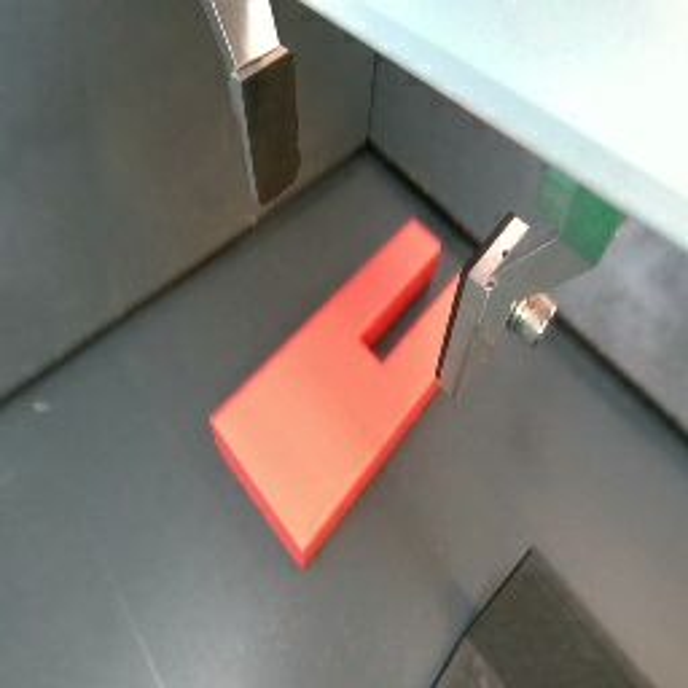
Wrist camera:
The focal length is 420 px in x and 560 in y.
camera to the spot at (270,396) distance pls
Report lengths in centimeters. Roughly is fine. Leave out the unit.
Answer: 20
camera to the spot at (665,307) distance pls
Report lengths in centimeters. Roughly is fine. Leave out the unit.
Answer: 23
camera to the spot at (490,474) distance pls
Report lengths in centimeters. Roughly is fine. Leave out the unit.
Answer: 22
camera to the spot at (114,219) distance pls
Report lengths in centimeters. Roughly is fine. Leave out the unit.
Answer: 23
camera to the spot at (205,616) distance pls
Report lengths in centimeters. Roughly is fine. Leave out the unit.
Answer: 18
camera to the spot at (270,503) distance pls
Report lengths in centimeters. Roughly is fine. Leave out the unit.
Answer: 18
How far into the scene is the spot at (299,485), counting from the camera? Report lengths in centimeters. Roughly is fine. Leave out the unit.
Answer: 18
